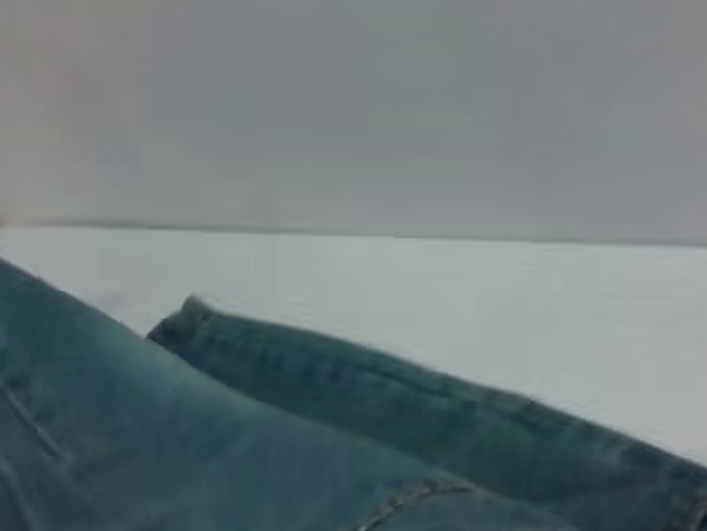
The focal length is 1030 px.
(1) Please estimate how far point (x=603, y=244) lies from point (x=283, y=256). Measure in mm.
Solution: roughly 217 mm
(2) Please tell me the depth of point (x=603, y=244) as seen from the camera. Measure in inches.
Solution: roughly 19.6 in
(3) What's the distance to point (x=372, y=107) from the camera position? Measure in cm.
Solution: roughly 52.0 cm
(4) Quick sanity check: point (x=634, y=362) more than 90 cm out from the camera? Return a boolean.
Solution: false
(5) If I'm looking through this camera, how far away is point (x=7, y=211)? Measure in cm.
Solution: roughly 84.7 cm
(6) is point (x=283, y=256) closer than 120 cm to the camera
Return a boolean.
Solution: true
